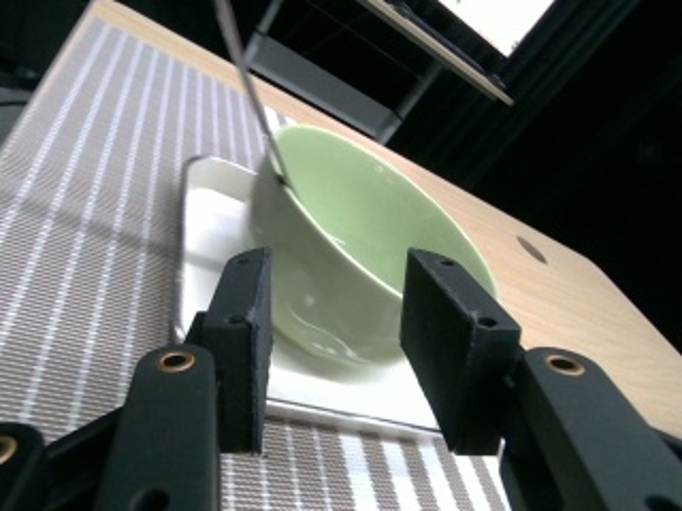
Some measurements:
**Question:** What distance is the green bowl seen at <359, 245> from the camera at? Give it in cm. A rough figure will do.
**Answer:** About 26 cm.

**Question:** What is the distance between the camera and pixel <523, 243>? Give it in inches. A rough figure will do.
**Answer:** 24 in, roughly.

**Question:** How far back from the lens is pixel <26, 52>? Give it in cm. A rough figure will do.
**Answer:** Estimated at 130 cm.

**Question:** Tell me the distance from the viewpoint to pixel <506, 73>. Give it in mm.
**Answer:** About 2486 mm.

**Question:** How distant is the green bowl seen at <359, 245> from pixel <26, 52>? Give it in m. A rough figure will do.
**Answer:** That's roughly 1.54 m.

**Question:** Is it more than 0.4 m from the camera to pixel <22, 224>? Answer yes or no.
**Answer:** no

